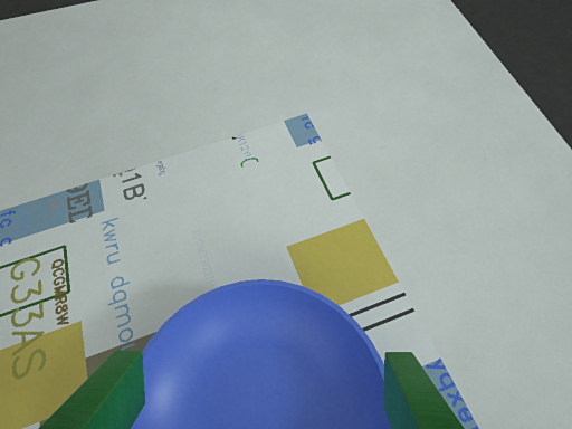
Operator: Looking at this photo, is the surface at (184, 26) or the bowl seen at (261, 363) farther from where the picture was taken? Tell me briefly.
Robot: The surface at (184, 26) is further.
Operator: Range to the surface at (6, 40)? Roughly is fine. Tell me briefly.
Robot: About 399 millimeters from the camera.
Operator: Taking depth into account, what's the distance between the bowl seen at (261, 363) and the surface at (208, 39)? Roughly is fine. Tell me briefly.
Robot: Approximately 302 millimeters.
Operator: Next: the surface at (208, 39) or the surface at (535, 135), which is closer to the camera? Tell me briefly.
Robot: It's the surface at (535, 135).
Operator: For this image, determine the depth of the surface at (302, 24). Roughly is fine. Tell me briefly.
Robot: I'd say 387 millimeters.
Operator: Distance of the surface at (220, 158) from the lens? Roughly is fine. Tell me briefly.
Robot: It's about 309 millimeters away.
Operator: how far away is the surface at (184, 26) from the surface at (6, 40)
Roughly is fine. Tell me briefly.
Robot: Roughly 180 millimeters.
